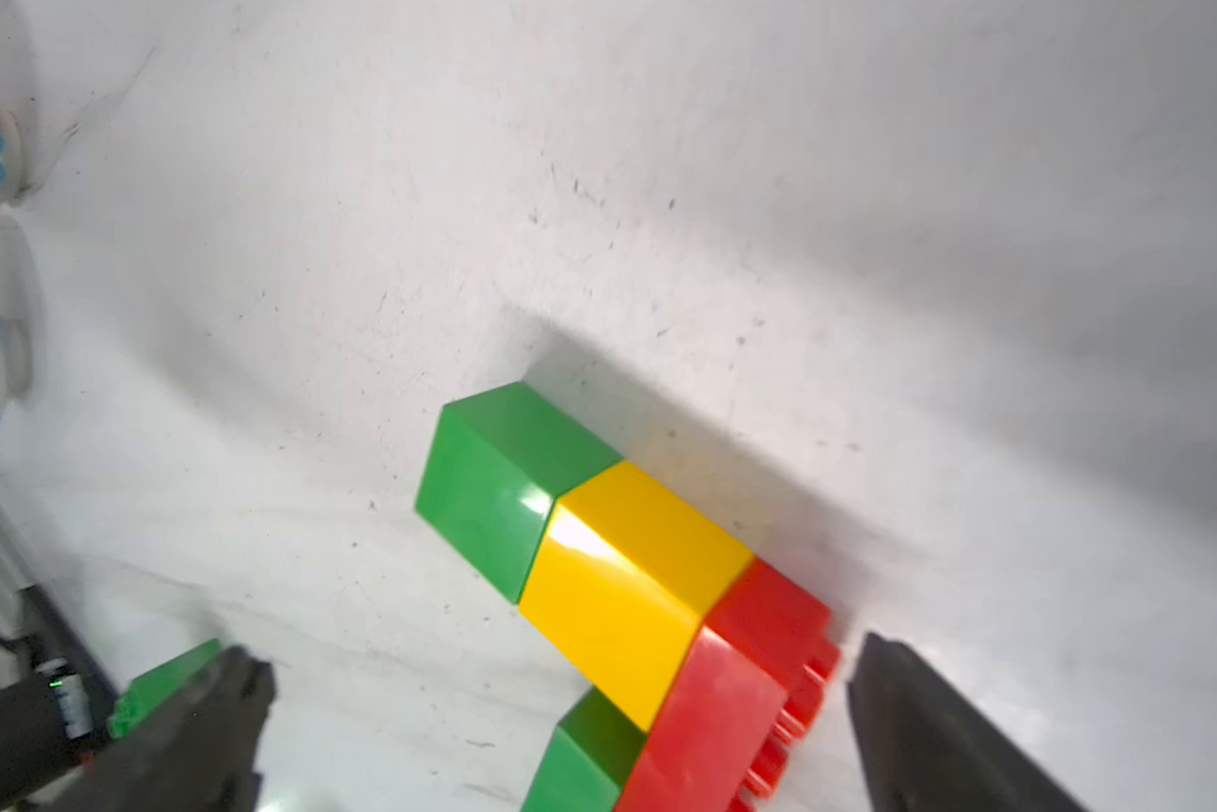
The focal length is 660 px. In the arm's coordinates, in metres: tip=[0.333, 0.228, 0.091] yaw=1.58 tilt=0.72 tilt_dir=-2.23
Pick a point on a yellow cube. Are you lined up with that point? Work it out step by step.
Yellow cube: pixel (632, 567)
Where the gripper would land, going straight down: (702, 559)
Error right in the picture ~ -0.011 m
Error up in the picture ~ -0.001 m
Picture right, in the arm's axes = (cos(yaw), sin(yaw)) = (cos(1.58), sin(1.58)) = (-0.009, 1.000)
Picture up, in the arm's axes = (-sin(yaw), cos(yaw)) = (-1.000, -0.009)
Move = error right * picture right + error up * picture up = -0.011 * (-0.009, 1.000) + (-0.001) * (-1.000, -0.009) = (0.001, -0.011) m
New position = tip + move = (0.333, 0.228) + (0.001, -0.011) = (0.334, 0.217) m
Distance to move = sqrt(0.001**2 + (-0.011)**2) = 0.011 m
Lined up (within 0.02 m)? 0.011 < 0.02, so yes
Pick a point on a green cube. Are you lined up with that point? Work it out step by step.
Green cube: pixel (509, 457)
Where the gripper would land, going straight down: (702, 559)
Error right in the picture ~ -0.044 m
Error up in the picture ~ 0.015 m
Picture right, in the arm's axes = (cos(yaw), sin(yaw)) = (cos(1.58), sin(1.58)) = (-0.009, 1.000)
Picture up, in the arm's axes = (-sin(yaw), cos(yaw)) = (-1.000, -0.009)
Move = error right * picture right + error up * picture up = -0.044 * (-0.009, 1.000) + 0.015 * (-1.000, -0.009) = (-0.015, -0.044) m
New position = tip + move = (0.333, 0.228) + (-0.015, -0.044) = (0.318, 0.184) m
Distance to move = sqrt((-0.015)**2 + (-0.044)**2) = 0.046 m
Lined up (within 0.02 m)? 0.046 >= 0.02, so no
